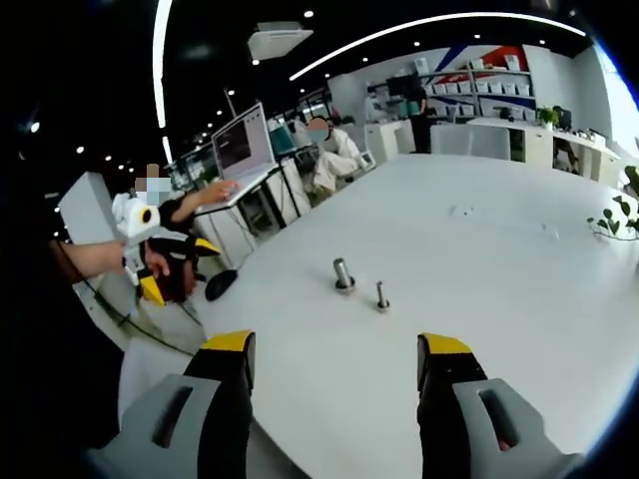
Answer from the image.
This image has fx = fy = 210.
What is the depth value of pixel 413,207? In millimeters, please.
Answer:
Roughly 557 mm from the viewpoint.
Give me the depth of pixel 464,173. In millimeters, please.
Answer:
Maybe 660 mm.
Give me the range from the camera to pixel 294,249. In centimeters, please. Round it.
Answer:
Estimated at 55 cm.
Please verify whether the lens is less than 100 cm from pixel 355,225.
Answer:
Yes.
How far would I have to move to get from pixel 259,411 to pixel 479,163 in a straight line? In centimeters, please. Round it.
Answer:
My estimate is 109 cm.
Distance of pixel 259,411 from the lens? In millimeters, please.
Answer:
Its depth is about 219 mm.
